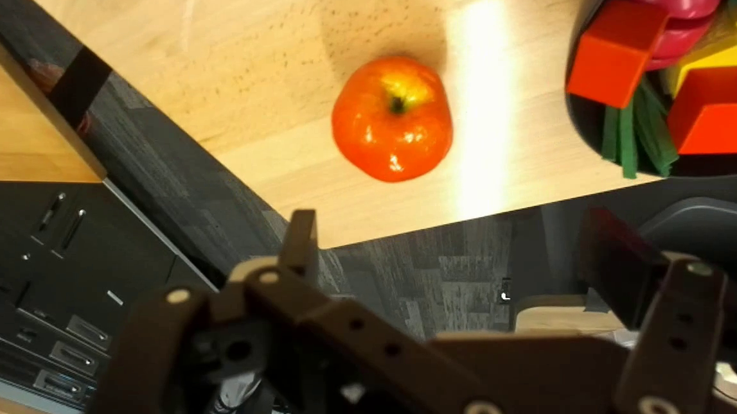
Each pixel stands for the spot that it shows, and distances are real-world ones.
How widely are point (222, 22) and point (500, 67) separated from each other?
0.592 ft

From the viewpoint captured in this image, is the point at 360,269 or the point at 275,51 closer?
the point at 275,51

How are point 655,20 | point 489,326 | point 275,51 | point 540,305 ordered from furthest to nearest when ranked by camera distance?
point 489,326 > point 540,305 > point 275,51 > point 655,20

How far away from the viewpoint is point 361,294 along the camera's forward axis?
2137mm

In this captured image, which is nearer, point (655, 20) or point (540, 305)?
point (655, 20)

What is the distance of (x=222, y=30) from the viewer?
30.8cm

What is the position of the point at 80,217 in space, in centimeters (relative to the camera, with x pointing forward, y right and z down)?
(172.6, -104.2, 4.0)

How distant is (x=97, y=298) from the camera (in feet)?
5.84

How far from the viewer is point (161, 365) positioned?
84 mm

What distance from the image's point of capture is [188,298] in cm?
10.3

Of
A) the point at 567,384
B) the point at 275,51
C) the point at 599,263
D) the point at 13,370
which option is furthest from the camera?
the point at 13,370

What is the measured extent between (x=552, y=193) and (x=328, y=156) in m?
0.19

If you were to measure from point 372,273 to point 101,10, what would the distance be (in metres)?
1.72

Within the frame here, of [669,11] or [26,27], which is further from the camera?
[26,27]

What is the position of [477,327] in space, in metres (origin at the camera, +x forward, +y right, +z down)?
(2.255, 0.524, 0.578)

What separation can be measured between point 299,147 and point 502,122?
16.1 cm

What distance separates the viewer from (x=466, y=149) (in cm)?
36.2

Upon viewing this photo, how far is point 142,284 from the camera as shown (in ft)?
6.35

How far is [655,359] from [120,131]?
185.4cm

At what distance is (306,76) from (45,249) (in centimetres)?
169.7

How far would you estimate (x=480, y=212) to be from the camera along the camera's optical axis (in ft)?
1.38

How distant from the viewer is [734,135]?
23.6 cm

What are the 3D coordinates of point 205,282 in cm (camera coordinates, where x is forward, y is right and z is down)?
(226.1, -77.5, 35.9)
